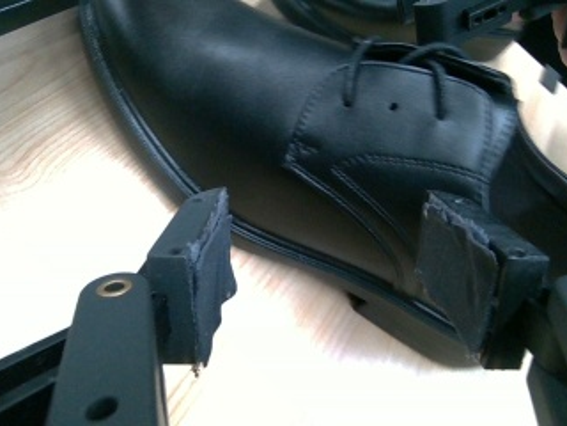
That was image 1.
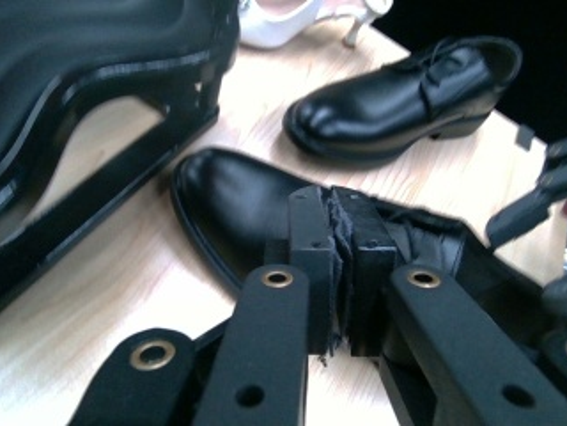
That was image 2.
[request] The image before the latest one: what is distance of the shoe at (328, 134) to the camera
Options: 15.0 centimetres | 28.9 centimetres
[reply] 15.0 centimetres
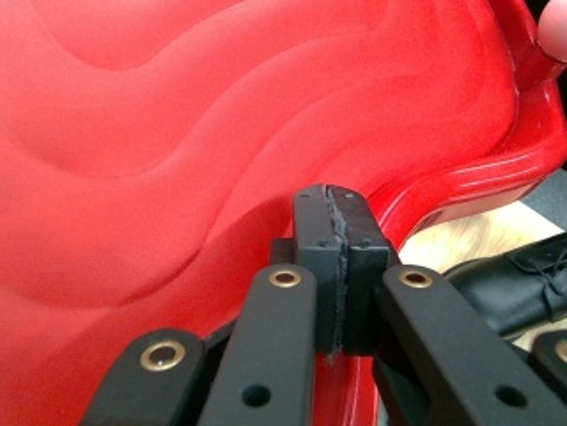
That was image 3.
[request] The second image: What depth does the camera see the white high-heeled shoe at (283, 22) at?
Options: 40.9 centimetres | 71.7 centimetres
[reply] 40.9 centimetres
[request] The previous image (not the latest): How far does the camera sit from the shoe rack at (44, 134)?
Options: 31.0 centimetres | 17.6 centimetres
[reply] 17.6 centimetres
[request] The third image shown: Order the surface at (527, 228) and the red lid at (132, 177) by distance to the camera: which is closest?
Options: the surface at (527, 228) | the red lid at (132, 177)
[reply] the red lid at (132, 177)
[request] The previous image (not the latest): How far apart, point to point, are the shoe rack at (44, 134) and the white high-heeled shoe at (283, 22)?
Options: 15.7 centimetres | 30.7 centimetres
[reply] 30.7 centimetres
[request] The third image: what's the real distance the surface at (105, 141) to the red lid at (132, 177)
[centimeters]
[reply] 1.1 centimetres
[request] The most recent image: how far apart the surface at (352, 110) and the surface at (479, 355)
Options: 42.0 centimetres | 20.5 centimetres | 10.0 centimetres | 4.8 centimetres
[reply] 10.0 centimetres
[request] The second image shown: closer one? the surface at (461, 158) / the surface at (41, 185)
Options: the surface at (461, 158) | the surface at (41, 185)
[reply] the surface at (41, 185)
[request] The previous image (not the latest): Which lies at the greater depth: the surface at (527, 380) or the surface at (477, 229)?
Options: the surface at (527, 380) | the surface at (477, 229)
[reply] the surface at (477, 229)
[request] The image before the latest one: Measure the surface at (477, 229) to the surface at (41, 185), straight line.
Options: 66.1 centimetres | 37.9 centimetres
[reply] 37.9 centimetres
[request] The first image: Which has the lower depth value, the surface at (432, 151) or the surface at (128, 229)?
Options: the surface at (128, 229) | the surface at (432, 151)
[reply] the surface at (432, 151)
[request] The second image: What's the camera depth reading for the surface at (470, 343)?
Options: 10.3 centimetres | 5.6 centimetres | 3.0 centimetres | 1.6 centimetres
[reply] 5.6 centimetres
